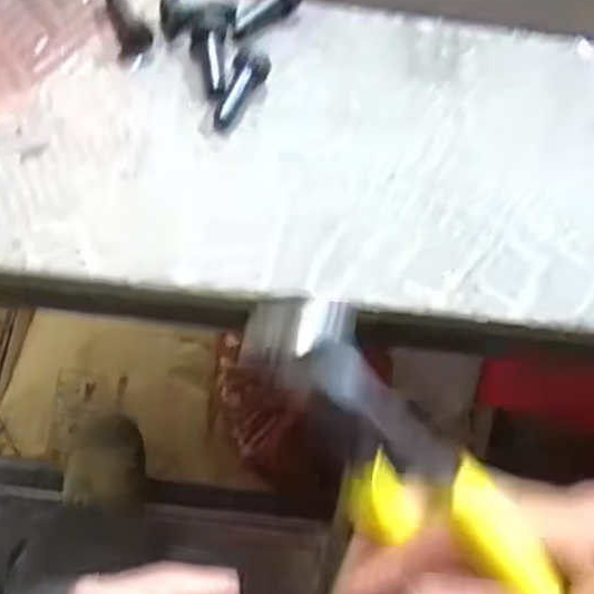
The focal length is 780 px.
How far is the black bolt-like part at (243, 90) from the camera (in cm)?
36.8
